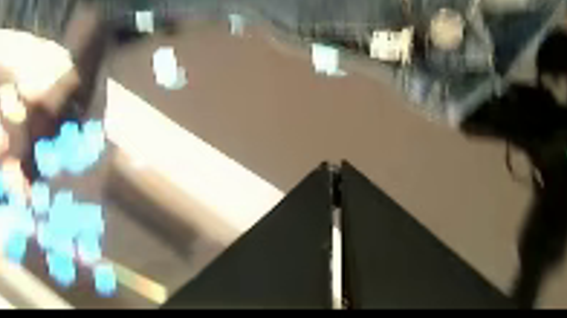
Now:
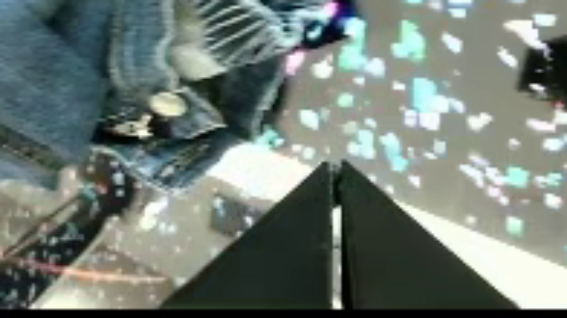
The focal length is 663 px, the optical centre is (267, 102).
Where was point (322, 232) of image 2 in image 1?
on the gripper
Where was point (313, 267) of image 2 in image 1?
on the gripper
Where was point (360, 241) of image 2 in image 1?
on the gripper
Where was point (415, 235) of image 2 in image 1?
on the gripper
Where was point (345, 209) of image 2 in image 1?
on the gripper
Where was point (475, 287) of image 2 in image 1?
on the gripper
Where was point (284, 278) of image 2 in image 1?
on the gripper
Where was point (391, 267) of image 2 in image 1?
on the gripper
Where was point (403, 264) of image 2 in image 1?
on the gripper
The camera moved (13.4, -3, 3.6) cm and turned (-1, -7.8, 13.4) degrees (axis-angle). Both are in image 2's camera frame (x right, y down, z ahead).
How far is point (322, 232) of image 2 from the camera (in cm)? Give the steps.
Same point in image 1: it moves with the camera, so can't triangulate
Depth by eye ≈ 12.4 cm
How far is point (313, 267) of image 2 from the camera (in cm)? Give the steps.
Same point in image 1: it moves with the camera, so can't triangulate
Depth by eye ≈ 11.1 cm
